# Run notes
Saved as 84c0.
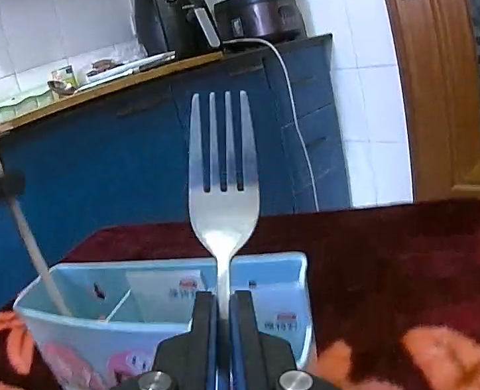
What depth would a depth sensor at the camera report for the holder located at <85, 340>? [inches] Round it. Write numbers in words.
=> Eight inches
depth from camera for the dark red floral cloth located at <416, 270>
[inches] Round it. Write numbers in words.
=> Fourteen inches
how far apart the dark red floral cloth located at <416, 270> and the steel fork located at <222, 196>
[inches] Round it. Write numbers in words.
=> Eleven inches
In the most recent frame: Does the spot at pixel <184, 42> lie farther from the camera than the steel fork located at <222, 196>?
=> Yep
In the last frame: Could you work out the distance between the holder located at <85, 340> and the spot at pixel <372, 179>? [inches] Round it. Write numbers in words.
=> Sixty-one inches
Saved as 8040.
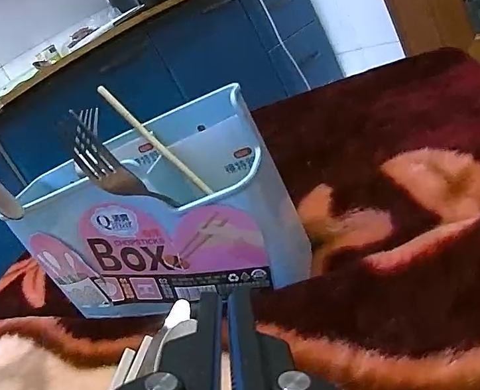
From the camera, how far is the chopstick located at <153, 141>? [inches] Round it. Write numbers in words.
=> Ten inches
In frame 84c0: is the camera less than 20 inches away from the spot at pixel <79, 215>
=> Nope
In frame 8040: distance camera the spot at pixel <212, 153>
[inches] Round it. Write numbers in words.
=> Ten inches
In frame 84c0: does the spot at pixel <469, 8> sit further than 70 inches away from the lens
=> Nope
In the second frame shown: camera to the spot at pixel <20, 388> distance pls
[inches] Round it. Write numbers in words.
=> Ten inches
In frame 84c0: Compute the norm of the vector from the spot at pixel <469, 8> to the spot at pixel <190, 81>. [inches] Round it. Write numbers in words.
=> Thirty-five inches
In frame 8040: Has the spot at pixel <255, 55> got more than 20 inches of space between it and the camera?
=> Yep
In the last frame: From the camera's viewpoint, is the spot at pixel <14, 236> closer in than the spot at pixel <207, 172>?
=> Nope
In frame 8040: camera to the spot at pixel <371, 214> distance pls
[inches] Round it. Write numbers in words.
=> Ten inches
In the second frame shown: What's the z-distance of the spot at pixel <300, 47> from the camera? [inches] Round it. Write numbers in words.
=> Fifty-four inches
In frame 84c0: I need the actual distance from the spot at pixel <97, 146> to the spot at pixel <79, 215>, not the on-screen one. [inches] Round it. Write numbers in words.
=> Six inches
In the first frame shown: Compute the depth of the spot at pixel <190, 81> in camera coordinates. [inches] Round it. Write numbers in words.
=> Forty inches
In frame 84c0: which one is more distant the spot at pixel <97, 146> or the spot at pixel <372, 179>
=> The spot at pixel <372, 179>
